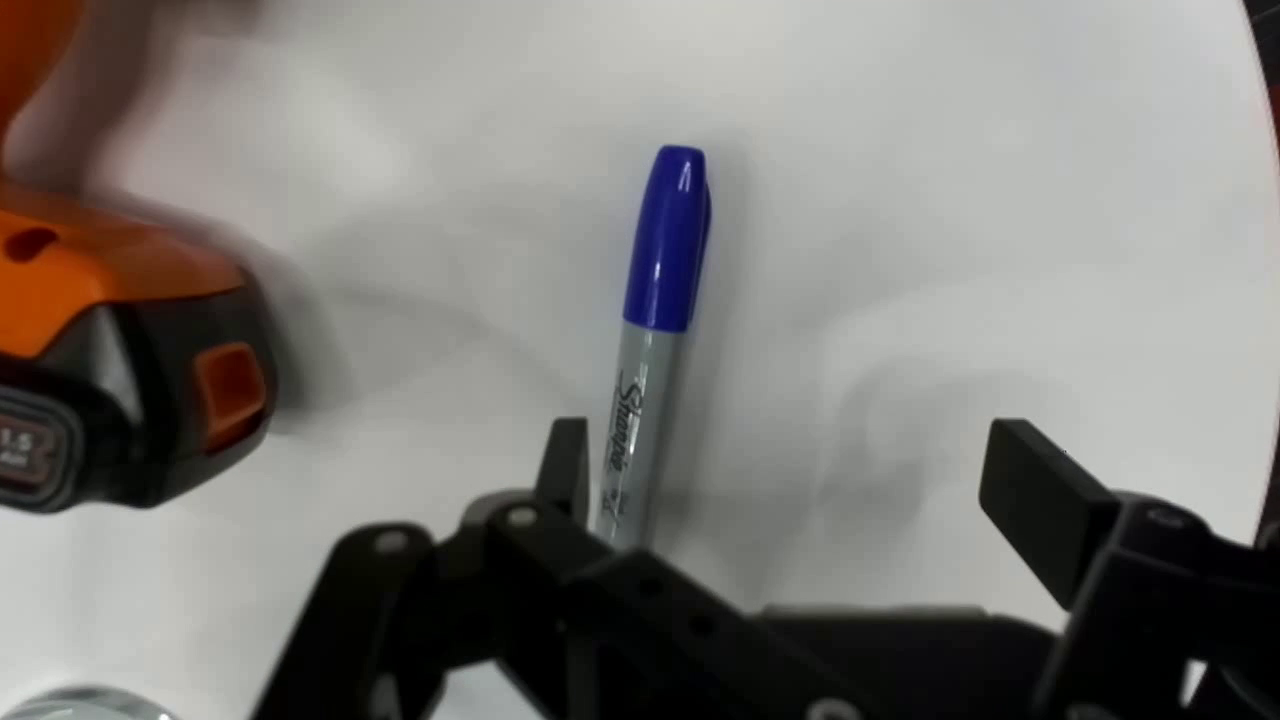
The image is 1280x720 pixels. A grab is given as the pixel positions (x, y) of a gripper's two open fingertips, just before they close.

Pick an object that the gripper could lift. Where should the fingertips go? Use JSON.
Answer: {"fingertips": [[580, 343], [717, 359]]}

